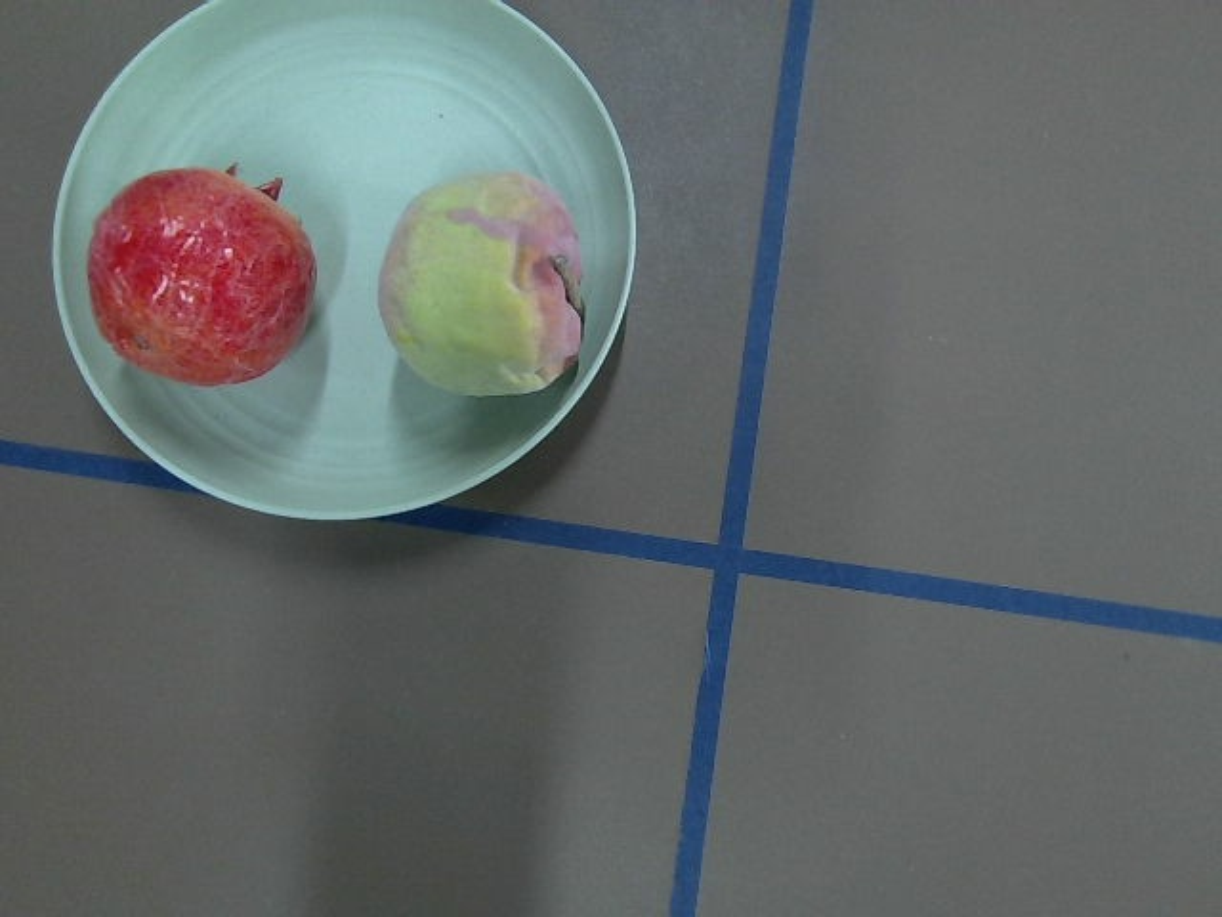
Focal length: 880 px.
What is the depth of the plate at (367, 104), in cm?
34.4
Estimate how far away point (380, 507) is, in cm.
33.9
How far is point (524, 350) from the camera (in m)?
0.309
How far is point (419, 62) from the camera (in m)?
0.380
